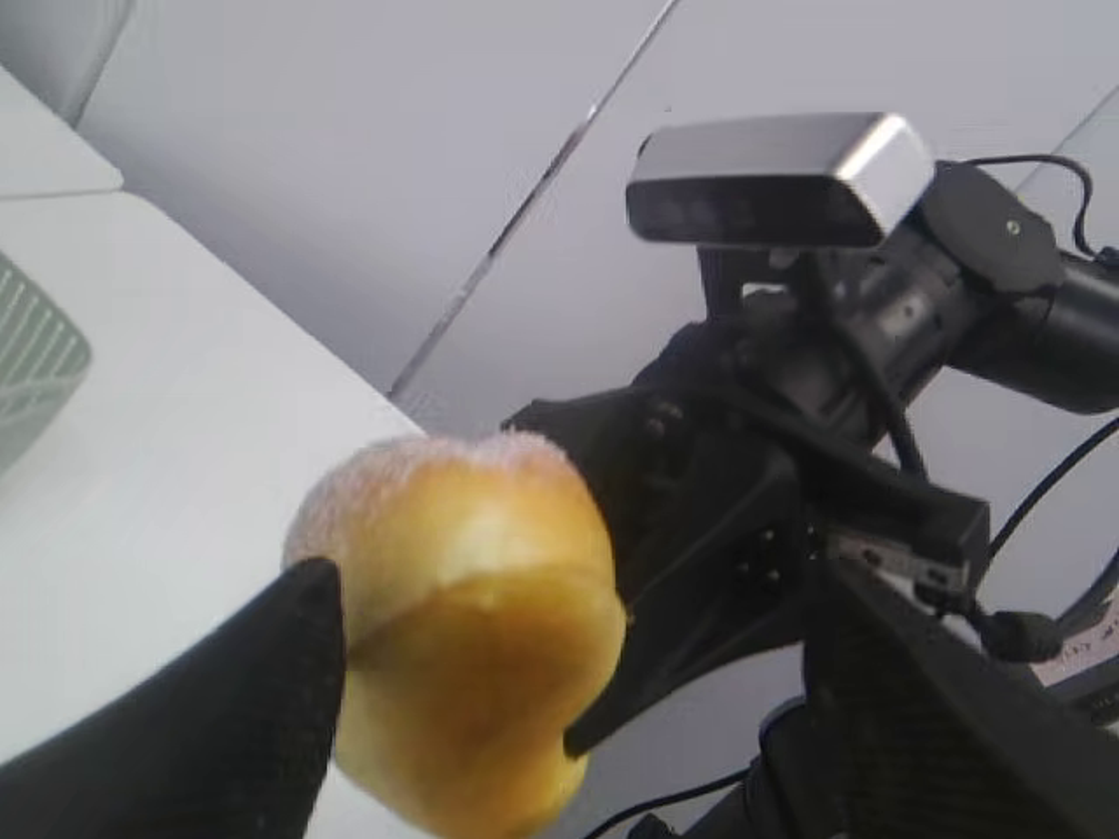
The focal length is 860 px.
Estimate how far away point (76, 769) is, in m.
0.070
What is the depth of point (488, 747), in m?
0.126
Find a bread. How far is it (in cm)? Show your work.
Pixel: (464, 631)
Edge pixels: (347, 668), (619, 597)
Size in the image = √((619 - 347)² + (668 - 597)²) = 281 px
Physical size ≈ 3.9 cm
Distance from the camera = focal length × physical size / size in the image = 860 × 3.9 / 281 = 11.9 cm
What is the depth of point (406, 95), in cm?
84.5
